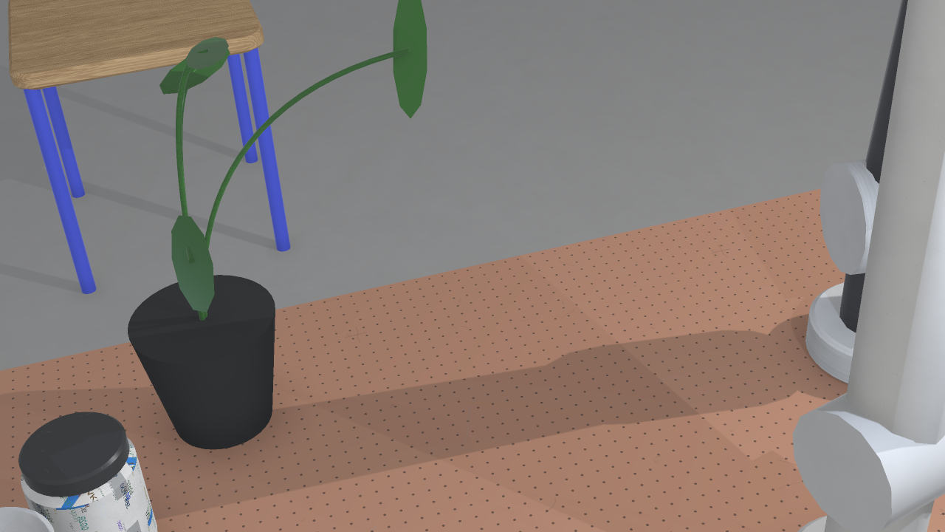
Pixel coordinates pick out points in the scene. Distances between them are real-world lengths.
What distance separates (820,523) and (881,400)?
0.17 meters

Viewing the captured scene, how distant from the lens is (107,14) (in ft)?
7.33

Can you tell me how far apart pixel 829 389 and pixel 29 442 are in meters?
0.60

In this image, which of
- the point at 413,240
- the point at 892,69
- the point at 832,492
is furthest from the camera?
the point at 413,240

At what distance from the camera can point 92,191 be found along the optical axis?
8.575ft

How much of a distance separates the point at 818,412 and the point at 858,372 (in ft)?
0.12

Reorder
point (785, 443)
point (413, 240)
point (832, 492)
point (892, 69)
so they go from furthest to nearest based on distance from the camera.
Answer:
point (413, 240) → point (785, 443) → point (892, 69) → point (832, 492)

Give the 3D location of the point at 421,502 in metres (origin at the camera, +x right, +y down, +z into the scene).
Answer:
(-0.038, 0.173, 0.879)

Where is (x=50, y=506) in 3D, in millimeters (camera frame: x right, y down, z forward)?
(-276, 157, 784)

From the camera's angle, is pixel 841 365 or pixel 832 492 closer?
pixel 832 492

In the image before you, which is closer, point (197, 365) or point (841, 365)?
point (197, 365)

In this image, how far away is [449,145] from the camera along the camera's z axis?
270.6cm

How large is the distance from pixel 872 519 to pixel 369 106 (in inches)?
91.27

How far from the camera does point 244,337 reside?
34.97 inches

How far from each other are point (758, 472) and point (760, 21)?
2483 mm

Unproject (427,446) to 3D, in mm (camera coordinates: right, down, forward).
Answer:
(-35, 140, 927)

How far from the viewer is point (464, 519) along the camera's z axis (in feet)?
2.83

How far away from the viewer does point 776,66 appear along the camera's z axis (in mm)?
2952

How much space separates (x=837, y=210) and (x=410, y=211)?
1.61m

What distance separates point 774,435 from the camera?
91.8 cm

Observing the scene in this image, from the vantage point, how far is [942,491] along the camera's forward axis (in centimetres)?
68.7

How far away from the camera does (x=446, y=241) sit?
93.78 inches
